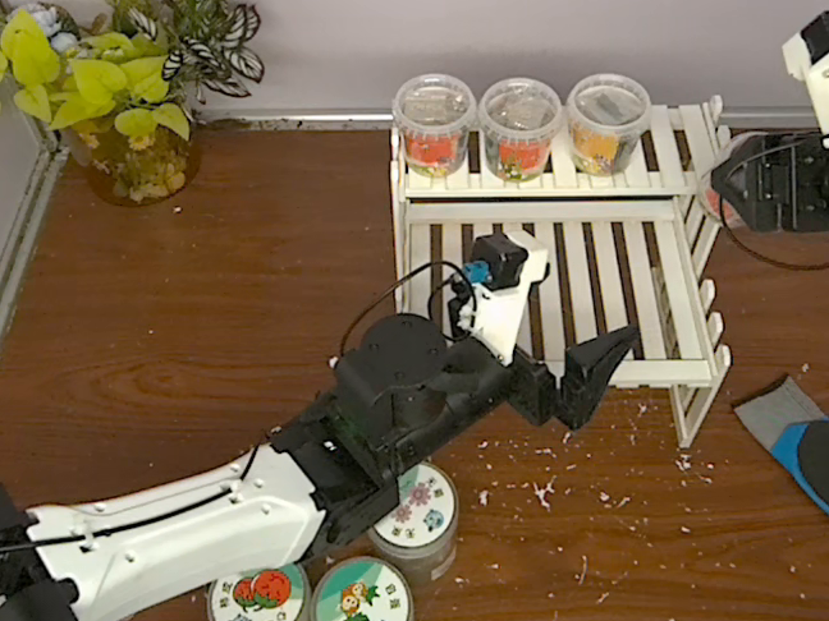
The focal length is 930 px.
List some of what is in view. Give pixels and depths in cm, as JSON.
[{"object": "clear container red seeds", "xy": [434, 111], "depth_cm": 77.1}, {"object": "jar with orange flower lid", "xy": [363, 610], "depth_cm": 76.1}, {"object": "green potted plant", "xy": [120, 72], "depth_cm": 97.5}]
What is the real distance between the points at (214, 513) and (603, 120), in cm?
42.5
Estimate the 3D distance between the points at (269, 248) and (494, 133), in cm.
45.6
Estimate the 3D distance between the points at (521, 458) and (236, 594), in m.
0.310
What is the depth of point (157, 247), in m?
1.125
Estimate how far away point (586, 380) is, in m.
0.656
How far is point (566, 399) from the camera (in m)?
0.672
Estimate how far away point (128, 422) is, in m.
0.971
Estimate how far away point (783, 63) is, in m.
0.657
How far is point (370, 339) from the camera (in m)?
0.602
